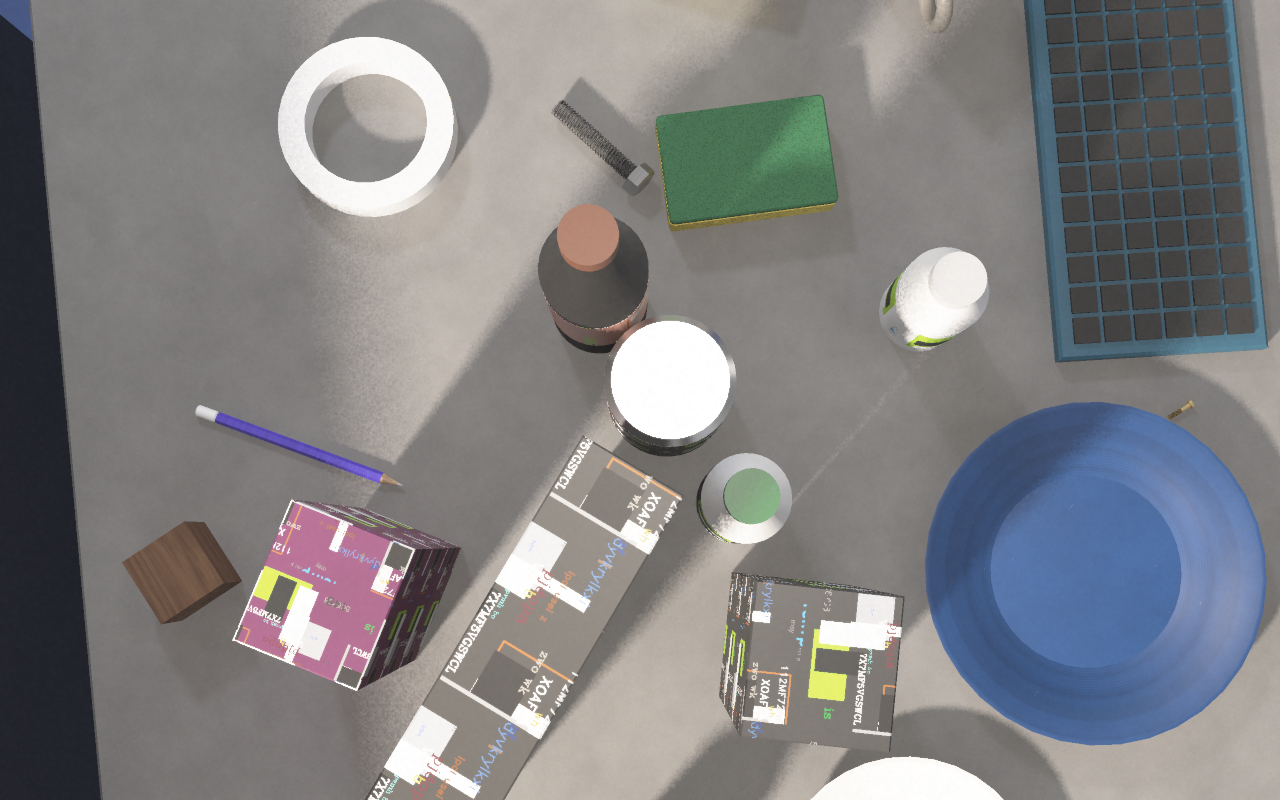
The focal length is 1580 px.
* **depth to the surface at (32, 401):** 1.217 m
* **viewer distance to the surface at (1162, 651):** 0.963 m
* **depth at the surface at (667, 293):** 0.990 m
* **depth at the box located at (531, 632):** 0.669 m
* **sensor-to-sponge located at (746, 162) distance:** 0.968 m
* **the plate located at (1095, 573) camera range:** 0.970 m
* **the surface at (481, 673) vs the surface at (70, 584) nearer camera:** the surface at (481, 673)
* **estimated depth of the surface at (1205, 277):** 0.977 m
